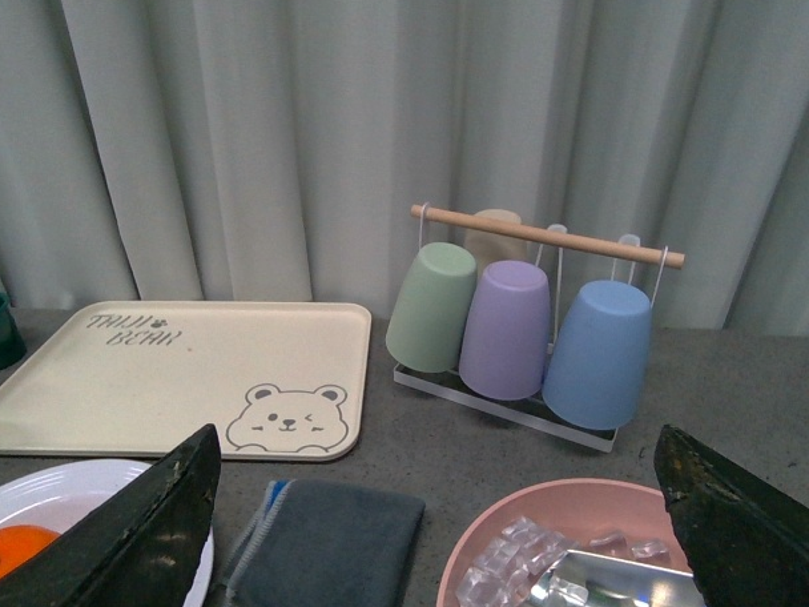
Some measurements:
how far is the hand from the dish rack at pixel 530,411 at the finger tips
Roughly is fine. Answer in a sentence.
The distance separating the dish rack at pixel 530,411 from the fingertips is 17 in.
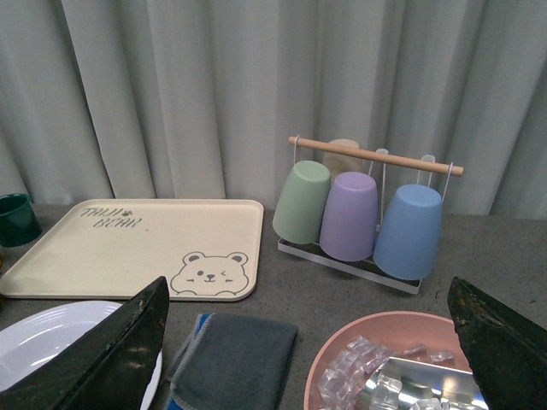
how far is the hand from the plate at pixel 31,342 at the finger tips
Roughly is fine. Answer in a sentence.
The distance separating the plate at pixel 31,342 from the fingertips is 17 in.
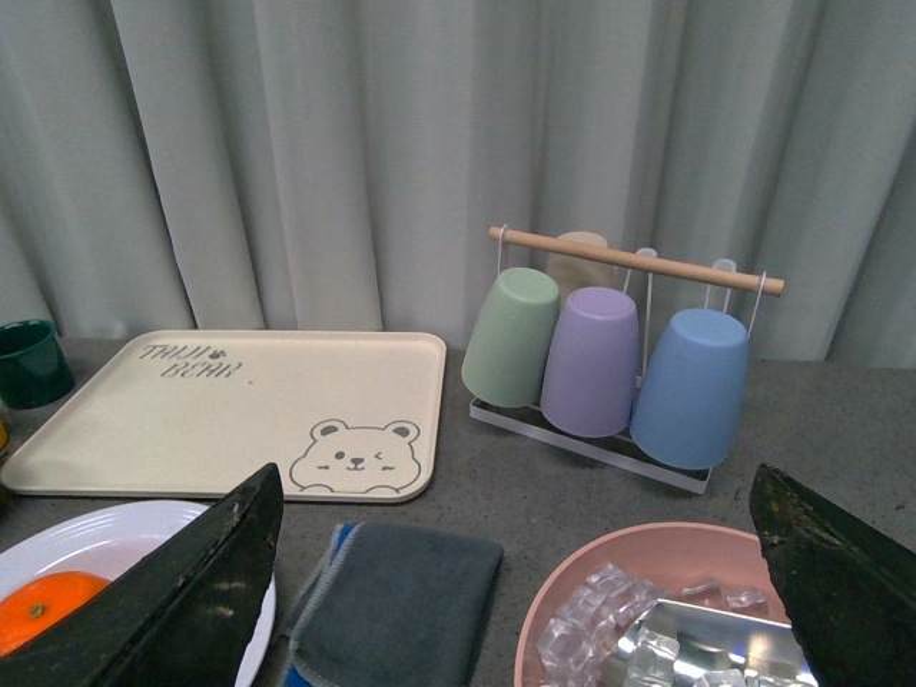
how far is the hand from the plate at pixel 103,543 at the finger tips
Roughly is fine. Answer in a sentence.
The distance separating the plate at pixel 103,543 from the fingertips is 17 in.
